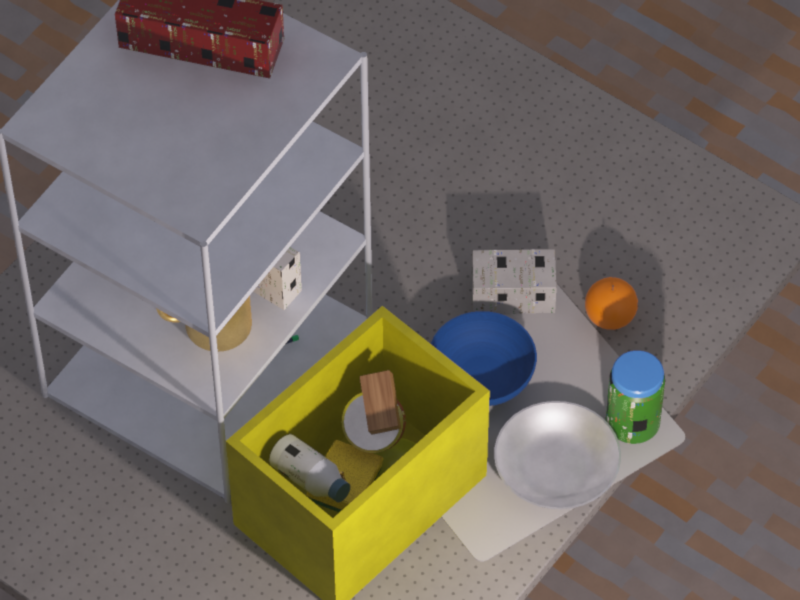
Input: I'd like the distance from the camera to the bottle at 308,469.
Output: It's roughly 4.36 m from the lens.
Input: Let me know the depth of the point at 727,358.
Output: 5.66 m from the camera.
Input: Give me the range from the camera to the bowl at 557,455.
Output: Close to 4.57 m.
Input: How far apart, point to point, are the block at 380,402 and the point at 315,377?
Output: It's about 0.09 m.
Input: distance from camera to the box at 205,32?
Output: Its depth is about 4.13 m.
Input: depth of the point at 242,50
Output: Its depth is about 4.14 m.
